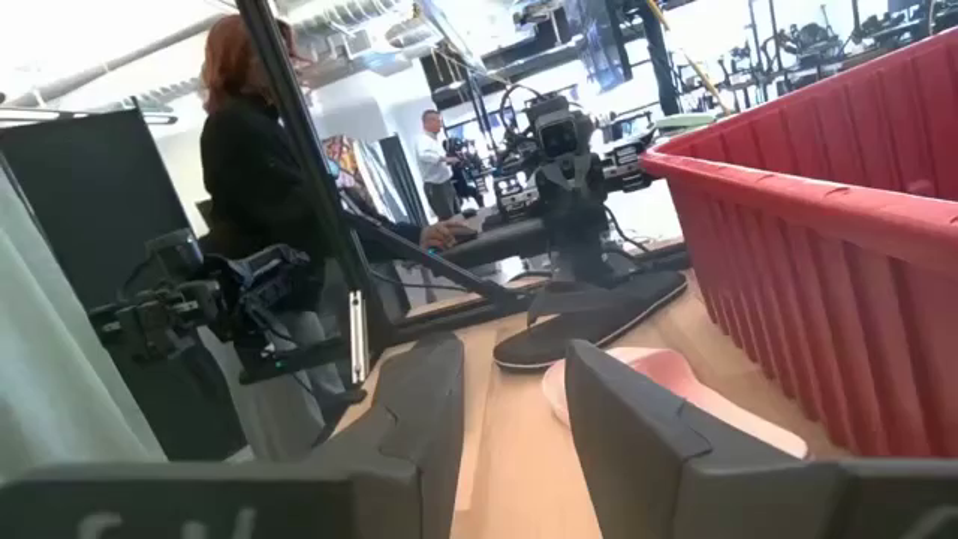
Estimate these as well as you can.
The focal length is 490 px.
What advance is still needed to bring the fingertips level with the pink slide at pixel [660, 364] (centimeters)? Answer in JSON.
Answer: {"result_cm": 25}
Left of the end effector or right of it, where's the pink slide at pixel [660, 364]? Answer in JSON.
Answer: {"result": "right"}
